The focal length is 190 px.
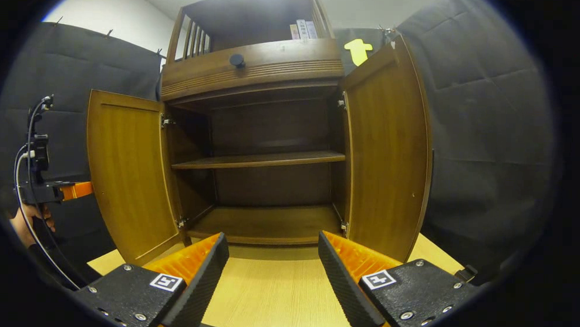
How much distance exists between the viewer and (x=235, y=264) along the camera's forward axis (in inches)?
18.55

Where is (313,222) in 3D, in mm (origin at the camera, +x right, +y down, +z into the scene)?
(79, 221, 592)

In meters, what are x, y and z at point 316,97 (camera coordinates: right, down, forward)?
(0.089, -0.241, 0.573)

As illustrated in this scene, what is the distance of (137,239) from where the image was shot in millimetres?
290

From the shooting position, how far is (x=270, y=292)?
360 mm

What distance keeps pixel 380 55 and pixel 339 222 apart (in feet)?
1.734

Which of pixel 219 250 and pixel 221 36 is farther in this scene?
pixel 221 36

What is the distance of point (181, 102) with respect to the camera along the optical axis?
1.318 ft

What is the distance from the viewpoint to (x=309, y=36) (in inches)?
22.46

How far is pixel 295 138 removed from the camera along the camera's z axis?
69.9cm

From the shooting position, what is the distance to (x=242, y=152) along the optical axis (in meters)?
0.707

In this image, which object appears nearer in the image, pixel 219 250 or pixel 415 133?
pixel 219 250

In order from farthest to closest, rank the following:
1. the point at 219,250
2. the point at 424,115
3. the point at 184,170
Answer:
the point at 184,170, the point at 424,115, the point at 219,250

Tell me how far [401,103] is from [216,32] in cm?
83.4

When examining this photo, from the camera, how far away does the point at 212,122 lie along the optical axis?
68.5cm

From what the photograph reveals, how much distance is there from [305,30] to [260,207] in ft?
2.729

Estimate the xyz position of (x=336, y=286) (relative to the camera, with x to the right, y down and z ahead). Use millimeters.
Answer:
(30, 85, 90)

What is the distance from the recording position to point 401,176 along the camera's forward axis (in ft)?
0.787

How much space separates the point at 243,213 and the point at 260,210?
68 millimetres

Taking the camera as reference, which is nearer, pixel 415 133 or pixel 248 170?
pixel 415 133

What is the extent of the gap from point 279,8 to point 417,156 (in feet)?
2.445

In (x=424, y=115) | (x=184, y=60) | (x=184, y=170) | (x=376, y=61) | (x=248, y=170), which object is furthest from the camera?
(x=248, y=170)

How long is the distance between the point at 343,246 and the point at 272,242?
0.422 m
